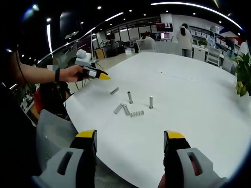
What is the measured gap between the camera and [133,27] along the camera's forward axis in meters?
4.23

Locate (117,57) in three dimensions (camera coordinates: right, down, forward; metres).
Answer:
(-0.616, -2.186, 4.297)

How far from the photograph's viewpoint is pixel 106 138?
0.25 meters

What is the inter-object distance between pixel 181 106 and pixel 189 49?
248.2 cm

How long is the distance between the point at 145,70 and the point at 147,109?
367 millimetres

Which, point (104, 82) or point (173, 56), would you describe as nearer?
point (104, 82)

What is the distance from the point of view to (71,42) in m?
3.92

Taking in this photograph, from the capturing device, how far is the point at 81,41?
0.53 metres

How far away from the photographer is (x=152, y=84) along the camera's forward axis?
0.44m

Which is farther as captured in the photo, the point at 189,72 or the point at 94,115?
the point at 189,72

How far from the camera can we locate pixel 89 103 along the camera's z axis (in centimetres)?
41.3

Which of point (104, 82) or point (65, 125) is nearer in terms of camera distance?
point (65, 125)

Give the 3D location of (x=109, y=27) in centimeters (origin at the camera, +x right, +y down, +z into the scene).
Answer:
(-137.4, -491.5, 432.0)

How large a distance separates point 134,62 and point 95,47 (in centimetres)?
574.3

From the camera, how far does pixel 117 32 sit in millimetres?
4573

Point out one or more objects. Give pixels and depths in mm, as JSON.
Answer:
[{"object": "pins", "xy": [130, 97], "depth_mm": 341}]

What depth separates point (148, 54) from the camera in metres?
0.97

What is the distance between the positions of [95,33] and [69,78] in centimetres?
642.7
